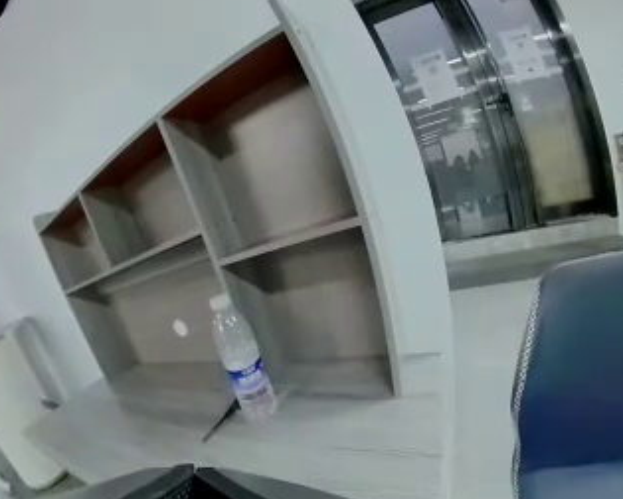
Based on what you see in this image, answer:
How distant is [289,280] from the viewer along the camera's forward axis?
596 millimetres

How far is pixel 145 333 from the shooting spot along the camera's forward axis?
2.544 feet

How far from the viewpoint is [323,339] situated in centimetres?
60.3

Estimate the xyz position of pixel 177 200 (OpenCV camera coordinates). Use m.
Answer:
(-0.288, -0.118, 0.626)

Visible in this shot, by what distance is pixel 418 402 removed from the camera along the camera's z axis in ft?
1.38

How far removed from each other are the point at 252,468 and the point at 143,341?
631 millimetres

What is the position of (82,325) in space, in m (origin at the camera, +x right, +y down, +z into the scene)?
(-0.684, 0.211, 0.702)

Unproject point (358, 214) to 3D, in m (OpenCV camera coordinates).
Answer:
(0.060, -0.044, 0.406)

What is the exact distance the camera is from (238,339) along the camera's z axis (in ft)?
1.41

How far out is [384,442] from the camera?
358mm

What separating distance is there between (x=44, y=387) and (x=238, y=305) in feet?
6.08

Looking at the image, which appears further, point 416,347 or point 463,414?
point 463,414

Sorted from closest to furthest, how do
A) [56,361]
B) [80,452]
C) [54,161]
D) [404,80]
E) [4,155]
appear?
[80,452]
[54,161]
[4,155]
[56,361]
[404,80]

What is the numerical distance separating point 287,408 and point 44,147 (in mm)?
1046

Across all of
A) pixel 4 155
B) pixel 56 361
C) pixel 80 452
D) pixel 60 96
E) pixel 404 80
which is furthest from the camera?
pixel 404 80

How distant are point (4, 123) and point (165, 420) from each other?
127.0 centimetres

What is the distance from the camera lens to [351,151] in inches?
16.48

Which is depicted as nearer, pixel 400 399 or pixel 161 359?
pixel 400 399

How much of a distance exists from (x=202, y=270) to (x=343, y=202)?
347 millimetres

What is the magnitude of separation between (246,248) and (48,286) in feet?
3.36

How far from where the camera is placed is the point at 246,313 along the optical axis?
0.53 metres

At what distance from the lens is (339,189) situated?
530mm
